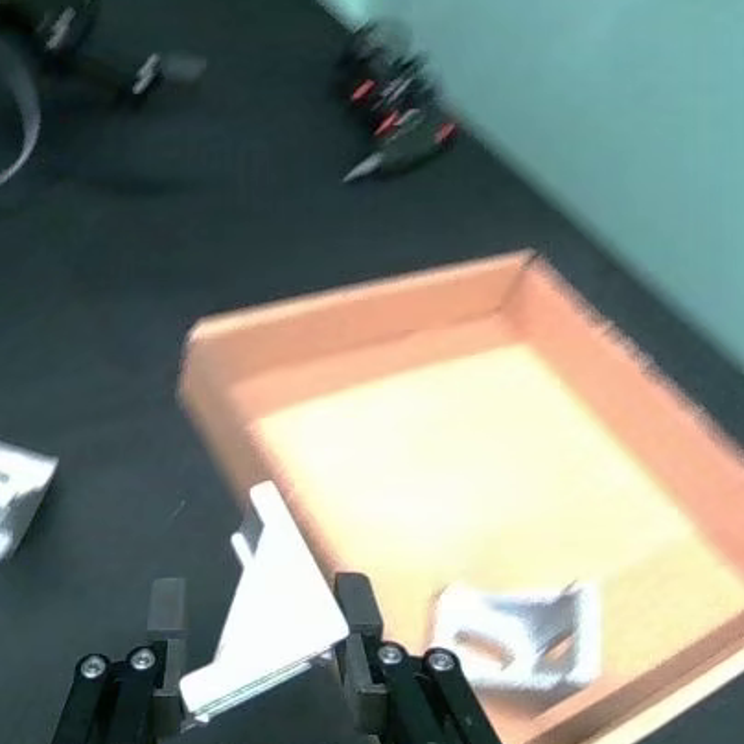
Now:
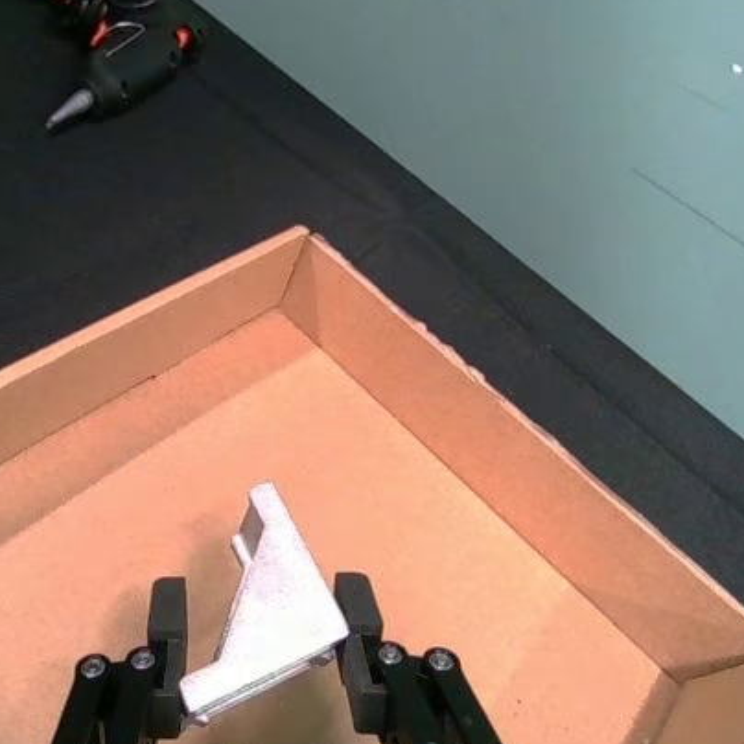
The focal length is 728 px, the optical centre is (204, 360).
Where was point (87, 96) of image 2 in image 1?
[377, 159]
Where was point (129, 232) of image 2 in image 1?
[395, 251]
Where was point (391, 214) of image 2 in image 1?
[591, 272]
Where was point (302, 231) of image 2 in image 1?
[523, 258]
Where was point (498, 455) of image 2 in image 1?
[647, 425]
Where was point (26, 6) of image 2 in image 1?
[335, 102]
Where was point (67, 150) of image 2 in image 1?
[357, 194]
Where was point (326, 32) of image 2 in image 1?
[556, 146]
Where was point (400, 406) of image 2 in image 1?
[577, 388]
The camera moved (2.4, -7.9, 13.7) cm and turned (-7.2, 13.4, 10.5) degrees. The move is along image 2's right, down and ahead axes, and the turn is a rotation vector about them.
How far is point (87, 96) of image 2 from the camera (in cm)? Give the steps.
In image 1: (377, 159)
Lens distortion: small
With the camera's turn undone = (377, 159) rotated by (7.2, -13.4, -10.5) degrees = (160, 49)
Disparity in x = 160 - 87 = 73 px
Pixels from centre = 160 - 204 = -44 px
Depth = (focal length * move right - pixels from centre * move ahead) / disparity = (728 * 2.4 - (-44) * 13.7) / 73 = (1747.2 - (-602.8)) / 73 = 2350 / 73 = 32.2 cm
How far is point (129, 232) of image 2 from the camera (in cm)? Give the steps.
In image 1: (395, 251)
Lens distortion: small
With the camera's turn undone = (395, 251) rotated by (7.2, -13.4, -10.5) degrees = (193, 142)
Disparity in y = 142 - 232 = -90 px
Pixels from centre = 142 - 360 = -218 px
Depth = (focal length * move down - pixels from centre * move ahead) / disparity = (728 * (-7.9) - (-218) * 13.7) / (-90) = (-5751.2 - (-2986.6)) / (-90) = -2764.6 / (-90) = 30.7 cm
